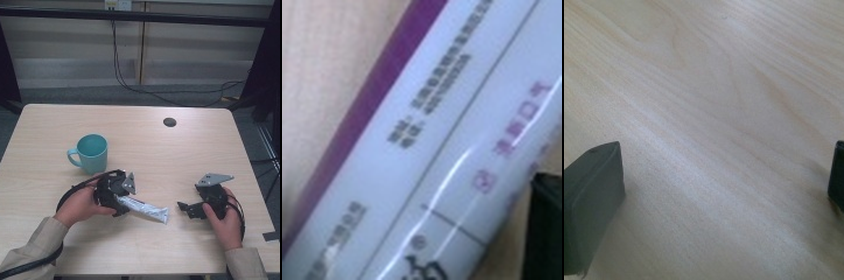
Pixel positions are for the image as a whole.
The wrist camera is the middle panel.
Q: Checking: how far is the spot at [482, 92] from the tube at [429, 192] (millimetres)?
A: About 23 mm
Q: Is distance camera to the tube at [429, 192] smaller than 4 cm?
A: No
